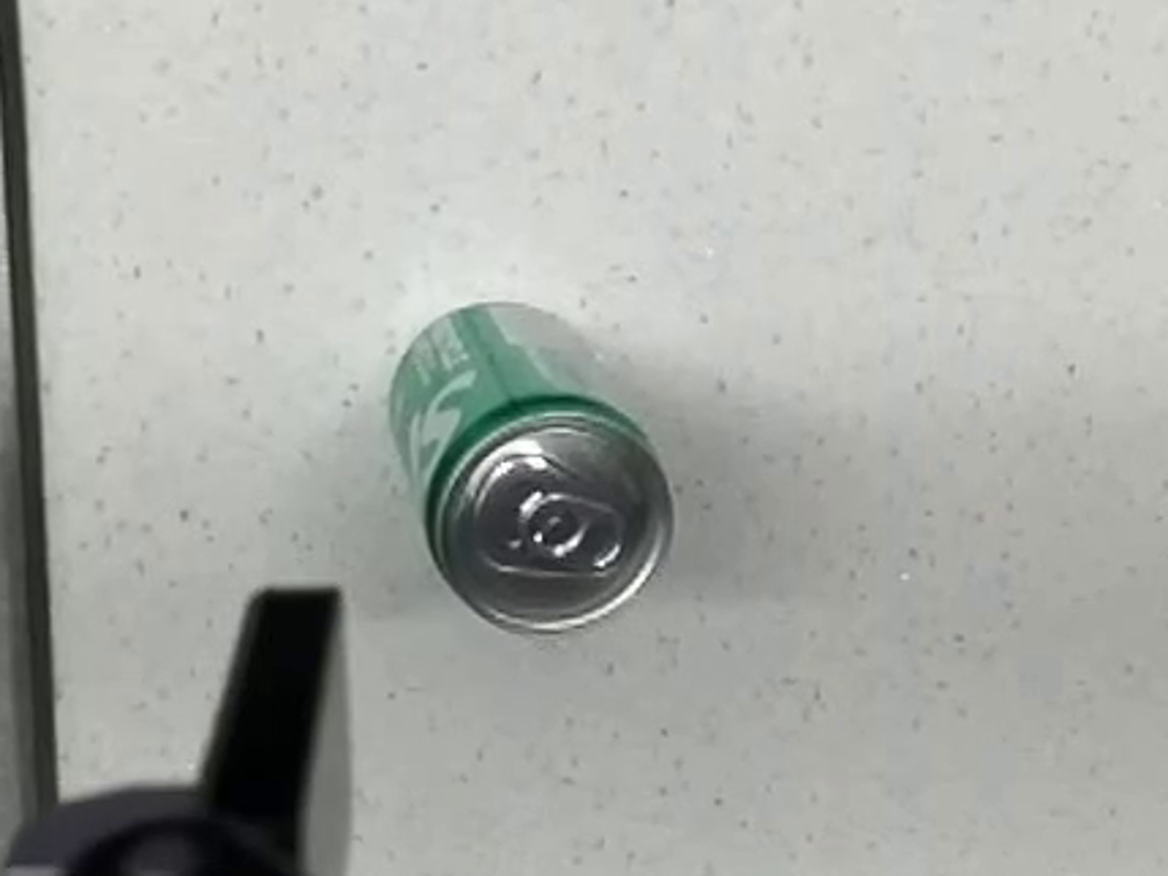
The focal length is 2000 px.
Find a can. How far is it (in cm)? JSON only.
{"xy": [532, 463], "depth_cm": 43.5}
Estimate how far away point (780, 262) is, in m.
0.547
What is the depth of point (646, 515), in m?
0.442
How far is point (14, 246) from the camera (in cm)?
51.0
